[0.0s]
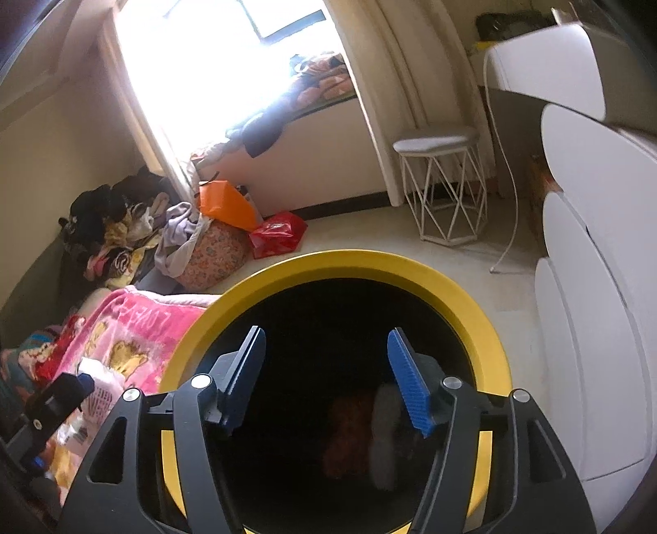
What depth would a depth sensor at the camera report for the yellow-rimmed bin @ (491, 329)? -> approx. 5.4 in
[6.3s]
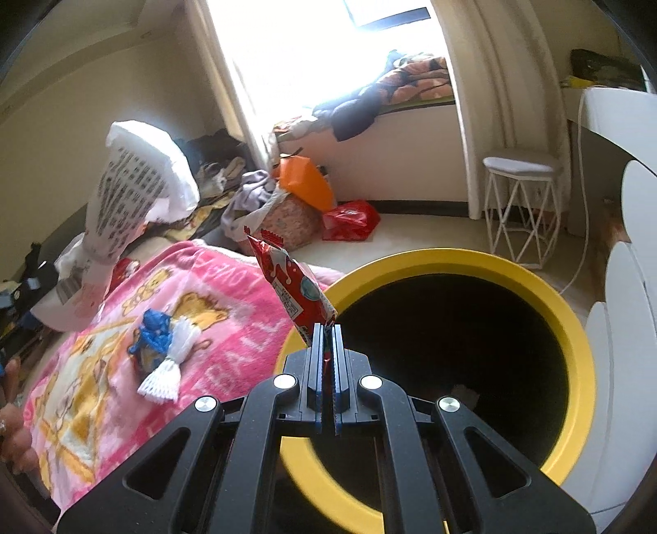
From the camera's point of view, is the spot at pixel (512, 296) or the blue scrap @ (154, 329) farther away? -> the blue scrap @ (154, 329)
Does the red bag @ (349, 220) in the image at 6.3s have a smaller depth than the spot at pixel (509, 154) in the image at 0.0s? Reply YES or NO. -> NO
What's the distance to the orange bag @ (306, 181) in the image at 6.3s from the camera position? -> approx. 57.4 in
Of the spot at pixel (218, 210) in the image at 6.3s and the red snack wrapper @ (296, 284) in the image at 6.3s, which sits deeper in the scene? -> the spot at pixel (218, 210) in the image at 6.3s
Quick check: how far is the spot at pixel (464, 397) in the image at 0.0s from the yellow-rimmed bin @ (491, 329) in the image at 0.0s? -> approx. 3.7 in
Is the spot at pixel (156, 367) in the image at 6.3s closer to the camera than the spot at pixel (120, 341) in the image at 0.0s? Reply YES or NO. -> YES
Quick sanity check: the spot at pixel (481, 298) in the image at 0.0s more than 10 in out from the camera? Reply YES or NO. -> YES
